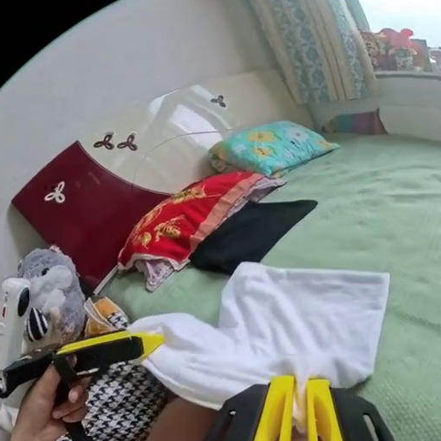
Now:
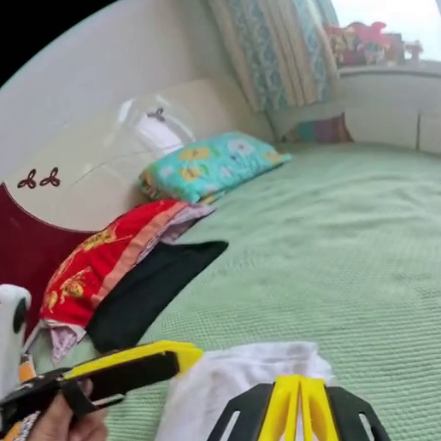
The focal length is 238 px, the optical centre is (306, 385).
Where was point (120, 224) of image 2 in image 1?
[207, 185]
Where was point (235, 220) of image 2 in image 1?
[312, 189]
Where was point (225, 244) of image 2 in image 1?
[314, 203]
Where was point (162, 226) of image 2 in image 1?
[247, 189]
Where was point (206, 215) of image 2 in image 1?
[281, 185]
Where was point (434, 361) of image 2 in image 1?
out of view
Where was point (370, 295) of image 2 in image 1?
[433, 233]
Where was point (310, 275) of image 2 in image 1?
[392, 221]
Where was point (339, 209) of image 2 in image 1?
[397, 186]
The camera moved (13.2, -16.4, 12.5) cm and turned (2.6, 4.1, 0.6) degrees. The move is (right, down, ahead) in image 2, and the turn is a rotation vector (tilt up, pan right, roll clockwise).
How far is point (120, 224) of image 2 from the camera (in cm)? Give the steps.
In image 1: (207, 185)
Lens distortion: too large to triangulate
Estimated depth ≈ 42.1 cm
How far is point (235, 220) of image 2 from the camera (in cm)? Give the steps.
In image 1: (312, 189)
Lens distortion: too large to triangulate
Estimated depth ≈ 45.4 cm
